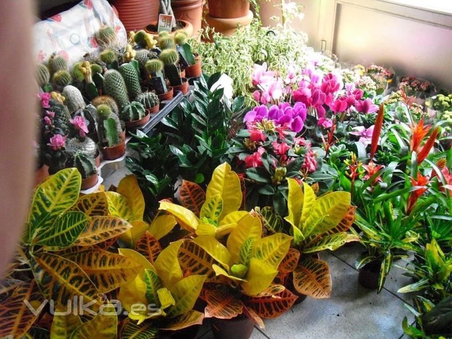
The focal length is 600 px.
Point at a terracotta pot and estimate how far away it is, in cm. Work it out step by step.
Position in the image: (228, 23)
Edge pixels: (207, 25), (252, 20)
Apparent size = √((252 − 207)² + (25 − 20)²) = 45 px
Real size ≈ 24.3 cm
Depth = focal length × real size ÷ apparent size = 600 × 24.3 ÷ 45 = 324.0 cm
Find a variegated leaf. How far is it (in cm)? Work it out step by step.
Position in the image: (105, 267)
Edge pixels: (62, 255), (134, 277)
Apparent size = √((134 − 62)² + (277 − 255)²) = 75 px
Real size ≈ 18.8 cm
Depth = focal length × real size ÷ apparent size = 600 × 18.8 ÷ 75 = 150.4 cm
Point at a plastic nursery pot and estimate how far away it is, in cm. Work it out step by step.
Position in the image: (369, 275)
Edge pixels: (365, 287), (376, 260)
Apparent size = √((376 − 365)² + (287 − 260)²) = 29 px
Real size ≈ 8.4 cm
Depth = focal length × real size ÷ apparent size = 600 × 8.4 ÷ 29 = 173.8 cm
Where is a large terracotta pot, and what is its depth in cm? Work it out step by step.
Position in the image: (156, 34)
Edge pixels: (144, 29), (192, 27)
Apparent size = √((192 − 144)² + (29 − 27)²) = 48 px
Real size ≈ 22.9 cm
Depth = focal length × real size ÷ apparent size = 600 × 22.9 ÷ 48 = 286.2 cm
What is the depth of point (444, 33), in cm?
264.7
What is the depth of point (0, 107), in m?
0.80
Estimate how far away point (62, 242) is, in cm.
147.4
